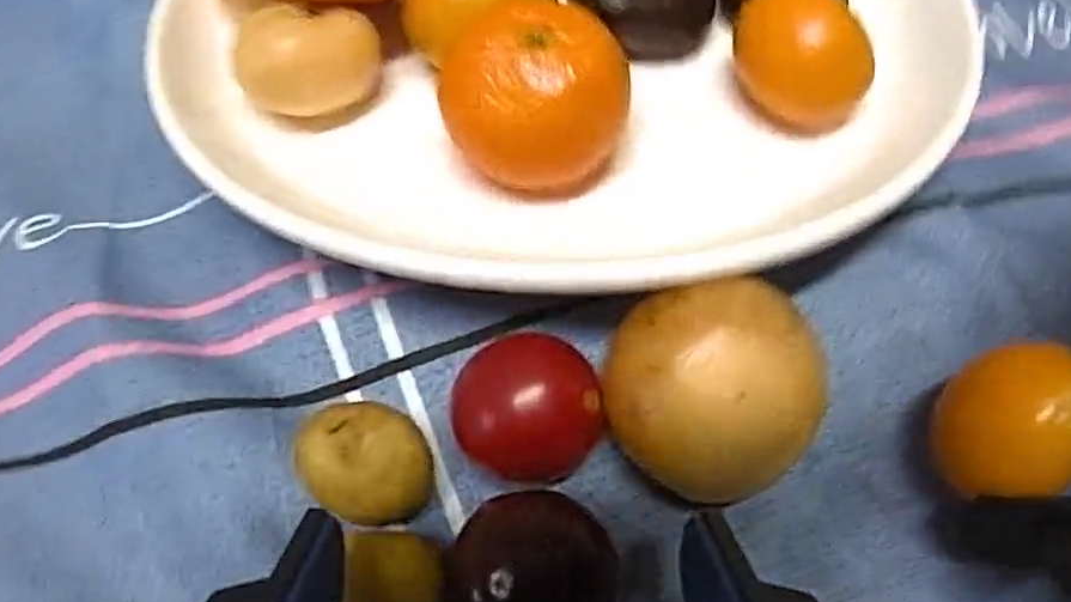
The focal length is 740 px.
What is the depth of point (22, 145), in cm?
21.7
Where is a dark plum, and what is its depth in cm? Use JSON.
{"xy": [533, 583], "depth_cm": 12.8}
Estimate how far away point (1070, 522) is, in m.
0.10
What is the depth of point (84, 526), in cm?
15.3
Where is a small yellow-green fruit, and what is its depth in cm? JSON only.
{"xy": [387, 593], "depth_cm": 13.0}
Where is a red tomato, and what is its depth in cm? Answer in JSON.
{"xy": [527, 407], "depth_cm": 14.0}
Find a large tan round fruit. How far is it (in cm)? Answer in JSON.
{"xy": [712, 391], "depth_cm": 13.0}
